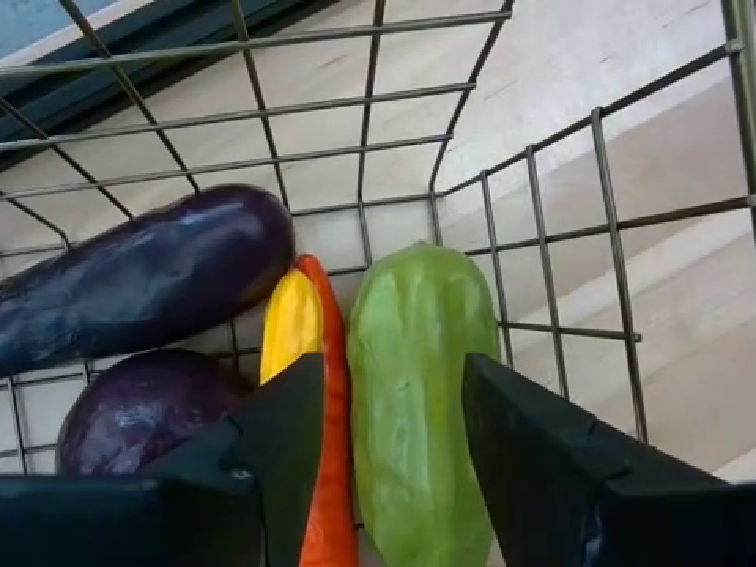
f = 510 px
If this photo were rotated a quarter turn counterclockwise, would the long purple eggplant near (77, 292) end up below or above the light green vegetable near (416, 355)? below
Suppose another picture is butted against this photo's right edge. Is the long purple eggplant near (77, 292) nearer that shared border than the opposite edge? no
